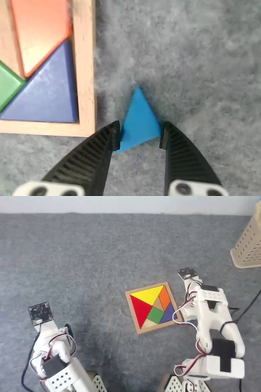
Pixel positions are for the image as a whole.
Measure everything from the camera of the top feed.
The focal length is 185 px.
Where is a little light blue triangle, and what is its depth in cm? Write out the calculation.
Position in the image: (139, 112)
Opposite edges: (125, 119), (160, 130)
Apparent span = √((160 − 125)² + (130 − 119)²) = 37 px
Real span ≈ 2.5 cm
Depth = focal length × real span ÷ apparent span = 185 × 2.5 ÷ 37 = 12.5 cm
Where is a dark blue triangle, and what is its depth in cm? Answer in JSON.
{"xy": [53, 90], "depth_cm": 11.5}
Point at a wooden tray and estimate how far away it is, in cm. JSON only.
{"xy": [84, 61], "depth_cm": 10.8}
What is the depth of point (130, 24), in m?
0.10
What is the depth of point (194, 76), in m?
0.11
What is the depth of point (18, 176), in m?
0.15
